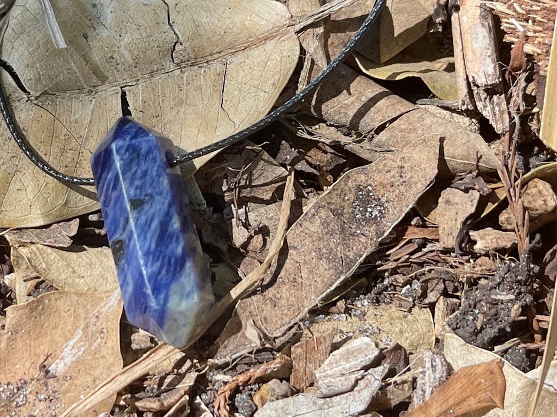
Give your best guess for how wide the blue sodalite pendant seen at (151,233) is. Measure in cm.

1.3cm

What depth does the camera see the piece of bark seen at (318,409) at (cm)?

15.9cm

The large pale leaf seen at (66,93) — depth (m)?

0.177m

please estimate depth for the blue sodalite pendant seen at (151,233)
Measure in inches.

6.4in

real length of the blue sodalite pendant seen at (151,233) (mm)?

37mm

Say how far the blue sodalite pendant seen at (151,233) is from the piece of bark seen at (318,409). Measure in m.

0.037m

